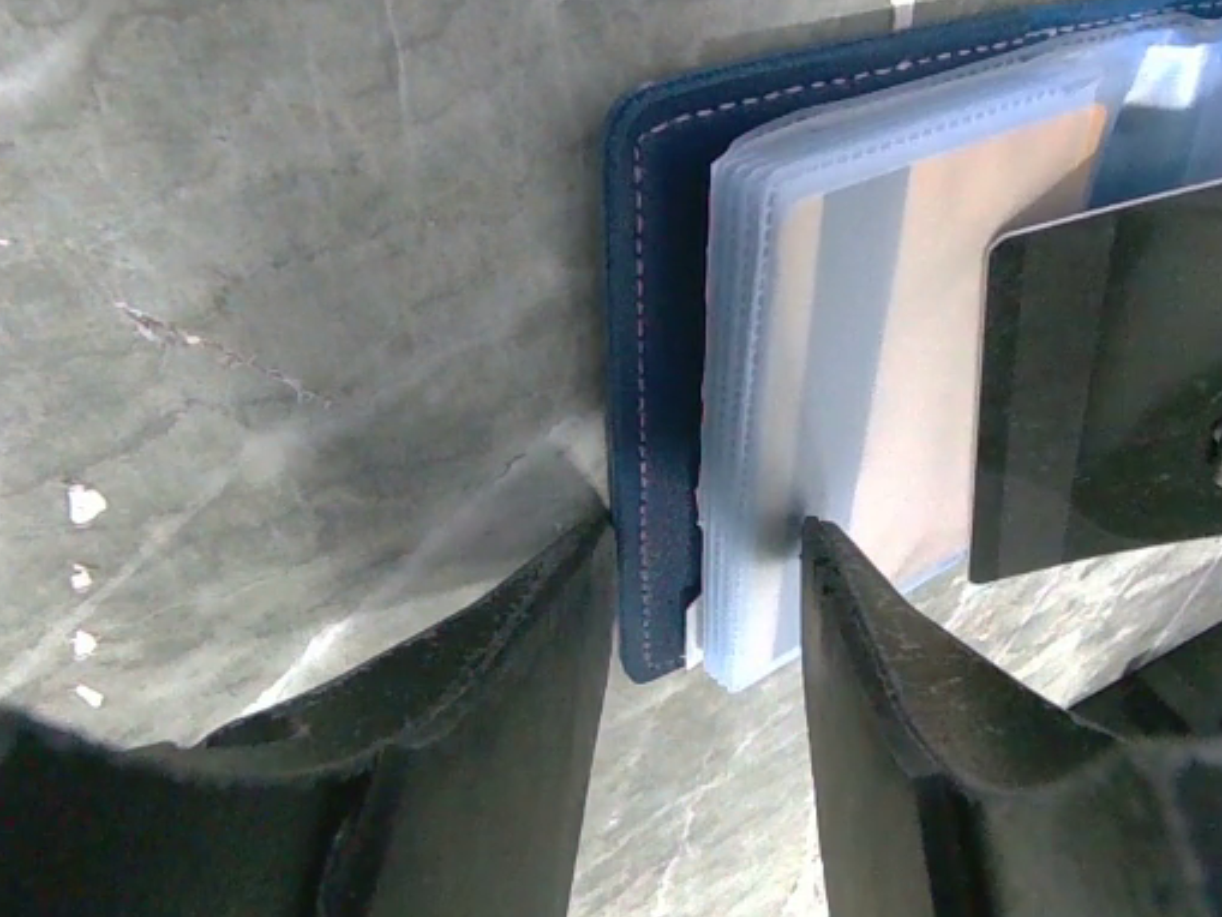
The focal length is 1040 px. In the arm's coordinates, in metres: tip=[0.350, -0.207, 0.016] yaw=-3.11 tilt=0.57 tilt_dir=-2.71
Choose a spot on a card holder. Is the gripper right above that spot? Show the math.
Card holder: pixel (678, 121)
Where the gripper would land: (699, 536)
Gap right in the image ~ -0.001 m
Gap up in the image ~ 0.062 m
Image right, in the arm's axes = (cos(yaw), sin(yaw)) = (cos(-3.11), sin(-3.11)) = (-1.000, -0.032)
Image up, in the arm's axes = (-sin(yaw), cos(yaw)) = (0.032, -1.000)
Move = gap right * image right + gap up * image up = -0.001 * (-1.000, -0.032) + 0.062 * (0.032, -1.000) = (0.003, -0.062) m
Goal = tip + move = (0.350, -0.207) + (0.003, -0.062) = (0.353, -0.269) m
Length of the move = sqrt(0.003**2 + (-0.062)**2) = 0.062 m
Lined up (within 0.02 m)? 0.062 >= 0.02, so no
